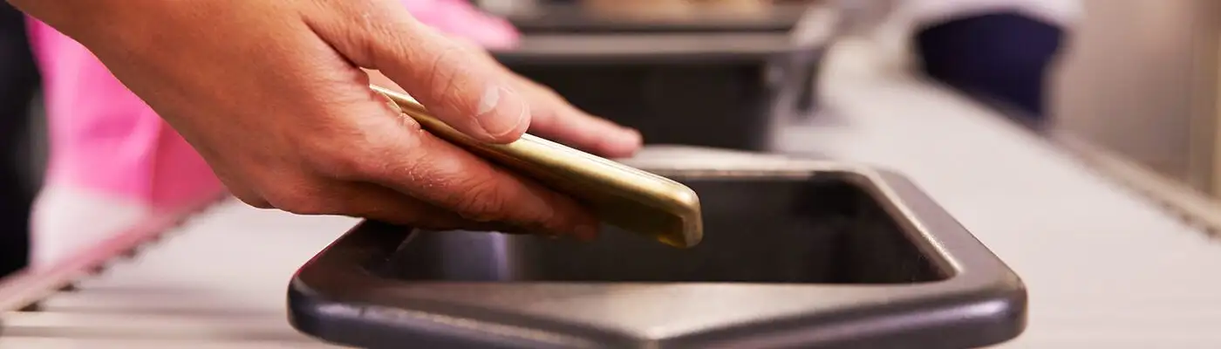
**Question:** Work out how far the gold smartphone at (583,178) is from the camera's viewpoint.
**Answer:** About 59.7 cm.

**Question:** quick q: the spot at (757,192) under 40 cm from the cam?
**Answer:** nope

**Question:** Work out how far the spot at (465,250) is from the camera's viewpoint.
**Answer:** Approximately 68.7 cm.

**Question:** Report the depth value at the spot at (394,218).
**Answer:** Approximately 64.3 cm.

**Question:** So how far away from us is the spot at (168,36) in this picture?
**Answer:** I'd say 61.4 cm.

